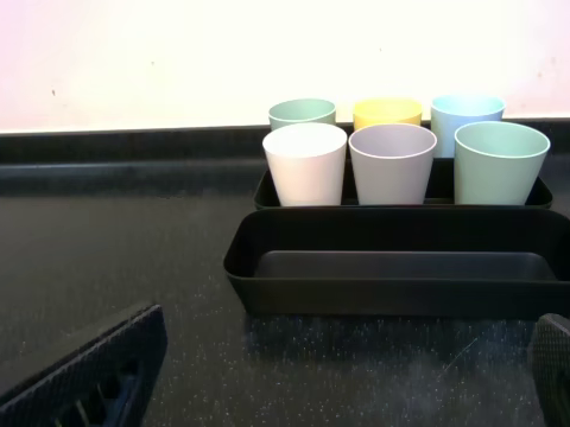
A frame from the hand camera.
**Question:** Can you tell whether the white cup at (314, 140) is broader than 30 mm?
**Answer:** yep

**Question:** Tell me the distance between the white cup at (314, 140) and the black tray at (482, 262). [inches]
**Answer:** 7.5 in

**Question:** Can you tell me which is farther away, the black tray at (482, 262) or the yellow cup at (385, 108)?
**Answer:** the yellow cup

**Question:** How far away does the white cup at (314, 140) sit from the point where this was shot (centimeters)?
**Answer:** 37.5 cm

